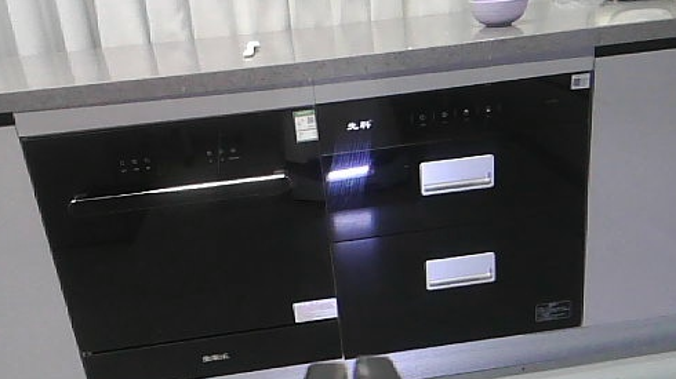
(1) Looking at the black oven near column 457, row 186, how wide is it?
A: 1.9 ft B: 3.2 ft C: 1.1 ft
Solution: A: 1.9 ft
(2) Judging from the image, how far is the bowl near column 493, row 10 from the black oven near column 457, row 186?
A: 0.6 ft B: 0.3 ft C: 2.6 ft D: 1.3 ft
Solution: D: 1.3 ft
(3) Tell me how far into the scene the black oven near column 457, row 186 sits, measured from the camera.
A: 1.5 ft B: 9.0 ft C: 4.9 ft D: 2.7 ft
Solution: C: 4.9 ft
